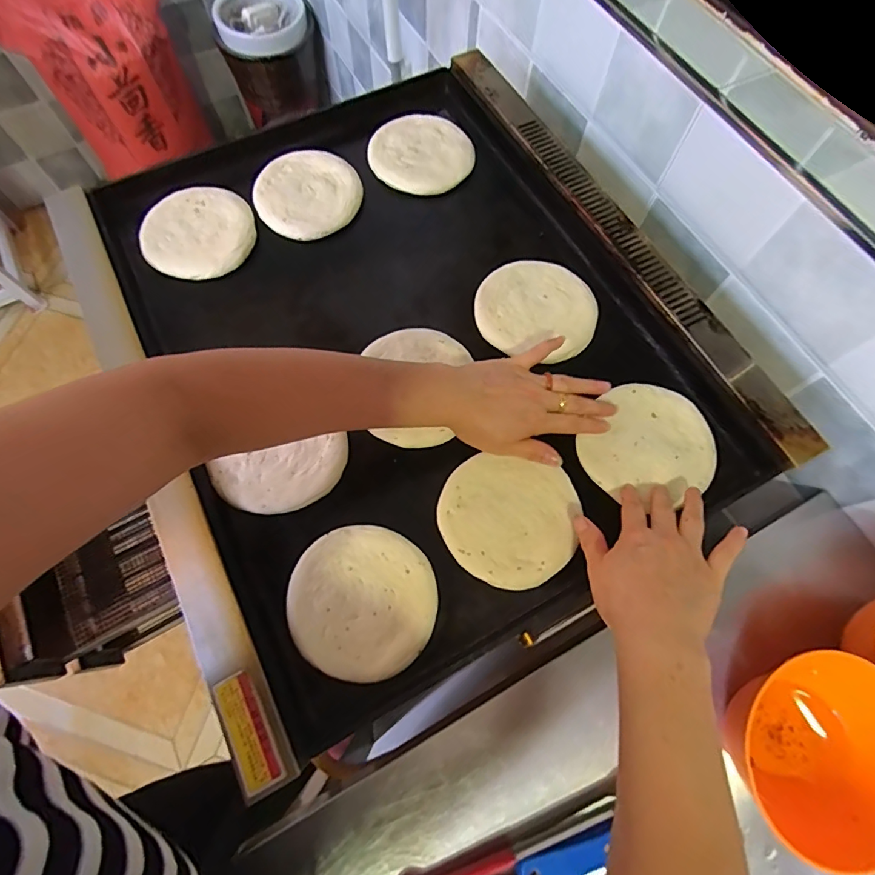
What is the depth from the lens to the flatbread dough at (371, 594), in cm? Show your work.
Edges: (361, 524), (361, 684)
Real size across the line of sight ≈ 13.8 cm
Size in pixels = 684 - 524 = 160 px
Focal length ≈ 470 px
Depth = focal length * real size / size in pixels = 470 * 13.8 / 160 = 40.5 cm
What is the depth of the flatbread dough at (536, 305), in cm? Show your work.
Edges: (473, 312), (598, 312)
Real size across the line of sight ≈ 13.7 cm
Size in pixels = 598 - 473 = 125 px
Depth = focal length * real size / size in pixels = 470 * 13.7 / 125 = 51.5 cm
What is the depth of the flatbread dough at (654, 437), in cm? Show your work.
Edges: (575, 444), (716, 444)
Real size across the line of sight ≈ 13.8 cm
Size in pixels = 716 - 575 = 141 px
Depth = focal length * real size / size in pixels = 470 * 13.8 / 141 = 46.0 cm
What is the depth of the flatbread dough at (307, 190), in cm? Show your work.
Edges: (251, 195), (363, 195)
Real size across the line of sight ≈ 13.7 cm
Size in pixels = 363 - 251 = 112 px
Depth = focal length * real size / size in pixels = 470 * 13.7 / 112 = 57.5 cm
